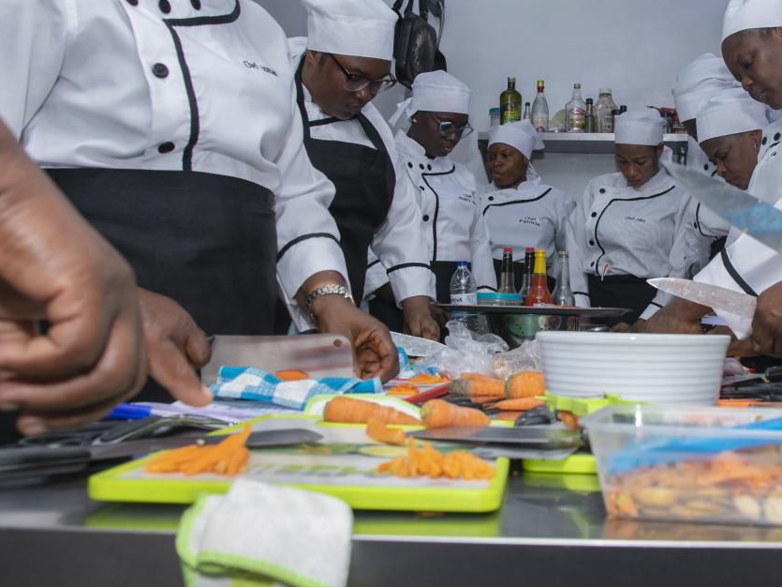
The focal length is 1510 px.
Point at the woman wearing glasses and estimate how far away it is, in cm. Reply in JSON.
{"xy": [362, 150], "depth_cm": 353.0}
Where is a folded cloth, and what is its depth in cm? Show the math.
Position in the image: (283, 388)
Endpoints: (213, 385), (383, 389)
Apparent size = √((383 − 213)² + (389 − 385)²) = 170 px
Physical size ≈ 19.5 cm
Depth = focal length × physical size / apparent size = 1510 × 19.5 / 170 = 173.2 cm
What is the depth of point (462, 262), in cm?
509.5
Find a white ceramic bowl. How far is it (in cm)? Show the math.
Position in the image: (634, 366)
Endpoints: (542, 360), (720, 370)
Apparent size = √((720 − 542)² + (370 − 360)²) = 178 px
Physical size ≈ 17.7 cm
Depth = focal length × physical size / apparent size = 1510 × 17.7 / 178 = 150.2 cm
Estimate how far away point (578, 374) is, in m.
1.528
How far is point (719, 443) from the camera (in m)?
1.190
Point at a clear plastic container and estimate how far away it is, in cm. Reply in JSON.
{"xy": [726, 467], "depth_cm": 119.5}
